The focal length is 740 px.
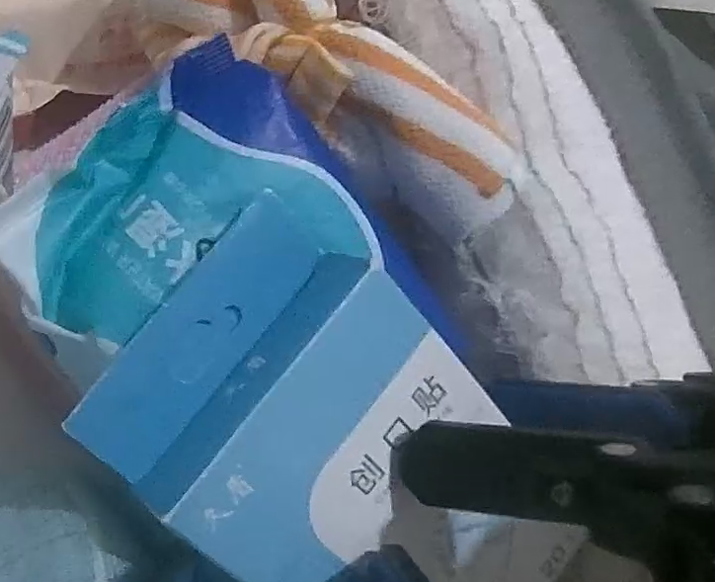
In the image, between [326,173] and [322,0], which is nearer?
[326,173]

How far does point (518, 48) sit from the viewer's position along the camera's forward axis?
23.2cm

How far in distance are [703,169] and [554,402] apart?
0.16 m

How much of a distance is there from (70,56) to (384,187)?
113mm

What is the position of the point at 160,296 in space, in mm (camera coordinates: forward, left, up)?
(146, 40, -1)

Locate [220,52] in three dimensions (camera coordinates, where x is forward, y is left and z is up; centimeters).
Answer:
(17.3, 3.2, 5.9)

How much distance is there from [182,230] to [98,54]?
111 mm

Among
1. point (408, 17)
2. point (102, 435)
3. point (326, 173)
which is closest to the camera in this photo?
point (102, 435)

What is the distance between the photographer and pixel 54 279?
5.85 inches

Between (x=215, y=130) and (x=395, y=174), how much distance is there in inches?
2.33

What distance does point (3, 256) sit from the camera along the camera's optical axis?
14.6cm

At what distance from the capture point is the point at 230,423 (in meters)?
0.14

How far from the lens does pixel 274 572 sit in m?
0.14

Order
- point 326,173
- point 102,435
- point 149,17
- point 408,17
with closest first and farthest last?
point 102,435, point 326,173, point 149,17, point 408,17

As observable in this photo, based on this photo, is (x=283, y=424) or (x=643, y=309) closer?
(x=283, y=424)

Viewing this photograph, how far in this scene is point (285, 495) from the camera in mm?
138

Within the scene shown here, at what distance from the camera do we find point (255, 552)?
13.6cm

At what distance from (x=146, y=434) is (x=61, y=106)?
15.1 cm

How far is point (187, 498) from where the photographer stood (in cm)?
12.9

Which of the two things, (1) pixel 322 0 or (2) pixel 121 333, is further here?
(1) pixel 322 0

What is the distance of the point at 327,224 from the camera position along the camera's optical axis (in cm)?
15.9

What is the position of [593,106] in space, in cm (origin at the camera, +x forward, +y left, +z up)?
(24.5, -8.2, 6.6)
